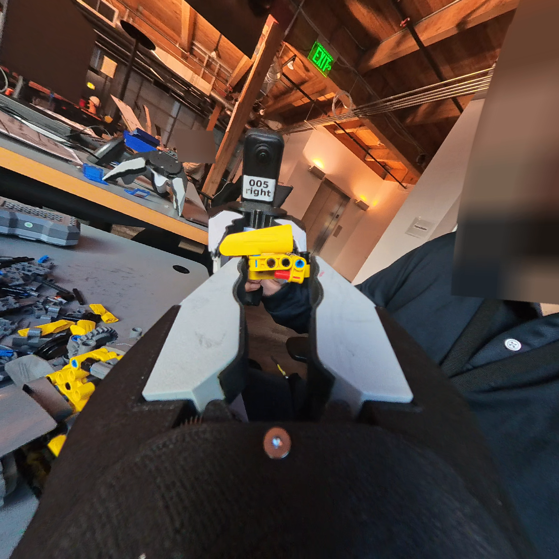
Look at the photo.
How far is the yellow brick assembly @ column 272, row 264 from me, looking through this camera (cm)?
12.9 cm
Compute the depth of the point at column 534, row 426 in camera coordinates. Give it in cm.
20.6 cm
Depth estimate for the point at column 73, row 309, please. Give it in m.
0.264 m
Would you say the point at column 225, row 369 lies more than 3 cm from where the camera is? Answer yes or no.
Yes
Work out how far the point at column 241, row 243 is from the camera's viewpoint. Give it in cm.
12.3 cm
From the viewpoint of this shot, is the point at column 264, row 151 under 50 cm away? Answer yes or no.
Yes
